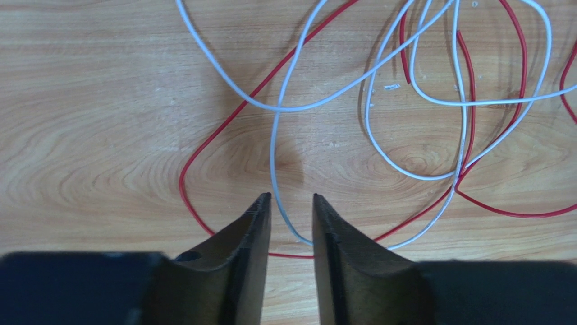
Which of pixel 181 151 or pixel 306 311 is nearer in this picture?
pixel 181 151

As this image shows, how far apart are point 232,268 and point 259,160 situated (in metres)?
0.098

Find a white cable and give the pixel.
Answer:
(272, 156)

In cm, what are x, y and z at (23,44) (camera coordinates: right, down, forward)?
(-10.9, -4.9, 11.7)

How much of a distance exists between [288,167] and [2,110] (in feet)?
0.428

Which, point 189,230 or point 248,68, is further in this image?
point 189,230

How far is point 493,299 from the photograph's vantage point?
3.0 cm

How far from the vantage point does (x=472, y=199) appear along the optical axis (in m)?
0.194

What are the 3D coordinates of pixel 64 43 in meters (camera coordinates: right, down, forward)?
(-0.094, -0.050, 0.119)

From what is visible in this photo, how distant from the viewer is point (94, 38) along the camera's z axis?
0.120 metres

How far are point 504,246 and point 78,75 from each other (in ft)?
0.946

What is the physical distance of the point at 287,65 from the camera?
0.455 ft

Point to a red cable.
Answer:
(196, 152)

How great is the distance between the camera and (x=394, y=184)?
0.584ft

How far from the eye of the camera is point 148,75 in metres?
0.130

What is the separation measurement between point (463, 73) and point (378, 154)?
0.061m

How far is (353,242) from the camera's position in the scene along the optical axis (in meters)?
0.087

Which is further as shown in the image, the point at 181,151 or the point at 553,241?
the point at 553,241

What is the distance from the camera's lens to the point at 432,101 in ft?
0.519
